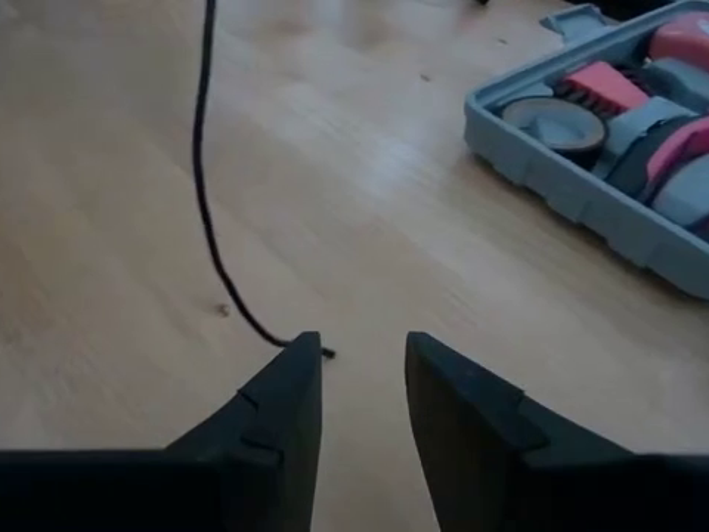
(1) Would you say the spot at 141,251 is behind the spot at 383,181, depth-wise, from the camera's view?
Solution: no
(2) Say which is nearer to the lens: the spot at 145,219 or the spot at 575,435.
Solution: spot at 575,435
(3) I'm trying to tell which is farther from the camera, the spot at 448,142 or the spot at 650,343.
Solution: spot at 448,142
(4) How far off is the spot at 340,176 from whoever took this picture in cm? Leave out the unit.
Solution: 20.1
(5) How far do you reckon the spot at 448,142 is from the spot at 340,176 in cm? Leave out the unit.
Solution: 5.6
